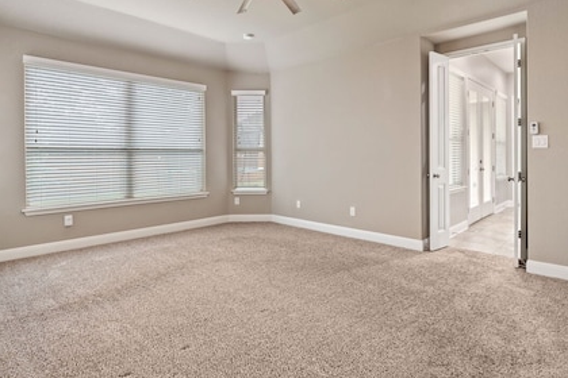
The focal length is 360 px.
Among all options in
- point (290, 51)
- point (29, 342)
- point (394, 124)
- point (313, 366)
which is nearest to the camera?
point (313, 366)

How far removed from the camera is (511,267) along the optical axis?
12.2ft

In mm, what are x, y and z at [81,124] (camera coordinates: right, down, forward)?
(-2674, -875, 4799)

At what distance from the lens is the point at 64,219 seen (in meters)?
4.72

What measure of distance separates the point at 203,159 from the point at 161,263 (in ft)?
7.98

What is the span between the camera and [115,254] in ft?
14.8

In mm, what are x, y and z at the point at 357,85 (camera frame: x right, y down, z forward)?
(1043, -1468, 4871)

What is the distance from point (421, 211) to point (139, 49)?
14.7 ft

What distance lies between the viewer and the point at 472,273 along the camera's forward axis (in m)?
3.59

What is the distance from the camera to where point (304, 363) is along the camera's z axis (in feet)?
6.97

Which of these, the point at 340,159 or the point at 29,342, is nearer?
the point at 29,342

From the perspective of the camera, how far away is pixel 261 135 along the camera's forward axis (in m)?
6.38

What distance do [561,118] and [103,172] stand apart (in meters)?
5.44

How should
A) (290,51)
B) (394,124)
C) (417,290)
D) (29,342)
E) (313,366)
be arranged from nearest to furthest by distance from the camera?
1. (313,366)
2. (29,342)
3. (417,290)
4. (394,124)
5. (290,51)

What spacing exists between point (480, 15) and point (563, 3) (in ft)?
2.36

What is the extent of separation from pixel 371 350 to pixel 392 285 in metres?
1.17

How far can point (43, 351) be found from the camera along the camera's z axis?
2345 mm

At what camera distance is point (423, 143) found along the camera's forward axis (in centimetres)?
434

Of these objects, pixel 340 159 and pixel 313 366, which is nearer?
pixel 313 366

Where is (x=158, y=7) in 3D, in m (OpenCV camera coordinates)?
(-1.44, -2.11, 4.00)

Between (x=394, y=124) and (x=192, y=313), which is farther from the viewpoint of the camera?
(x=394, y=124)

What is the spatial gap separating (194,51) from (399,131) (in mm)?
3334

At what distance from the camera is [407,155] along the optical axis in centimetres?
445
